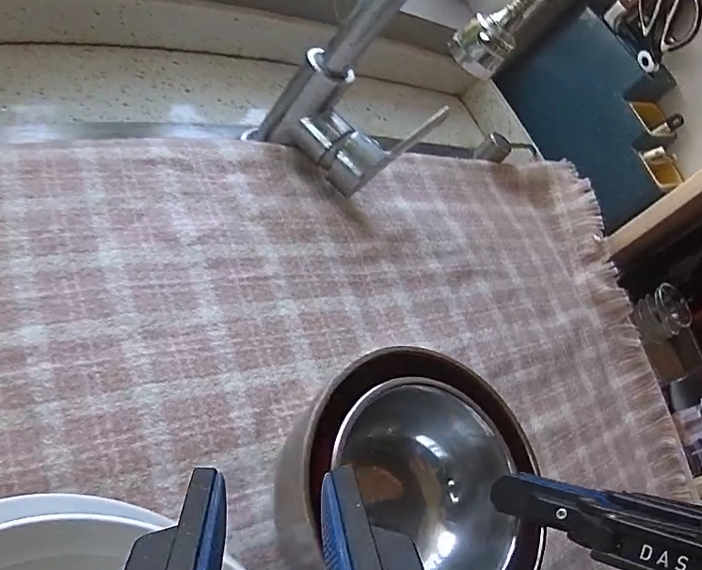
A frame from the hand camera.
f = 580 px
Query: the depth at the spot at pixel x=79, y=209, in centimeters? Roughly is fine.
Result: About 29 cm
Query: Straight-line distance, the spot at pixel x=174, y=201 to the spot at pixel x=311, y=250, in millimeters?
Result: About 93 mm
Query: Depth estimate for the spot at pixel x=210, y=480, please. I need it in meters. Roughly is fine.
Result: About 0.11 m
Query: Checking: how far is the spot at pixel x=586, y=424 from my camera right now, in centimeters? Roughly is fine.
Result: About 47 cm
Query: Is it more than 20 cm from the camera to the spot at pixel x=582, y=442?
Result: Yes
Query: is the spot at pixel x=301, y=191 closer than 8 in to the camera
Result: No
